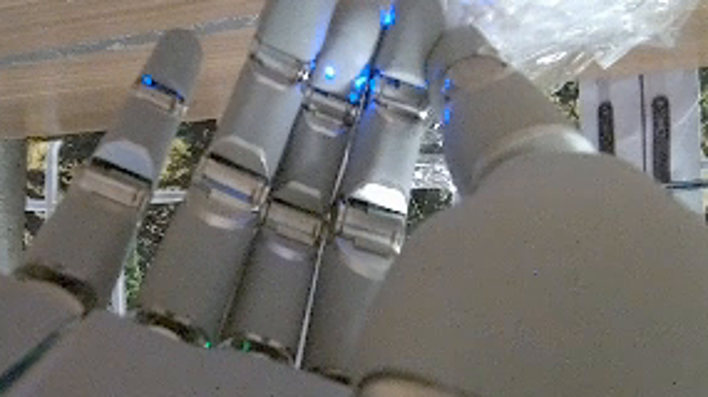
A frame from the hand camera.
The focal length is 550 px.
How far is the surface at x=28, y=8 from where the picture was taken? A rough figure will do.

Close to 30 centimeters.

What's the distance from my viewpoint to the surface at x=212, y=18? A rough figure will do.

Roughly 33 centimeters from the viewpoint.

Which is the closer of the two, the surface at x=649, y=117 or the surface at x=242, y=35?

That would be the surface at x=242, y=35.

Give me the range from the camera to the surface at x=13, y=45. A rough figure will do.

36 centimeters.

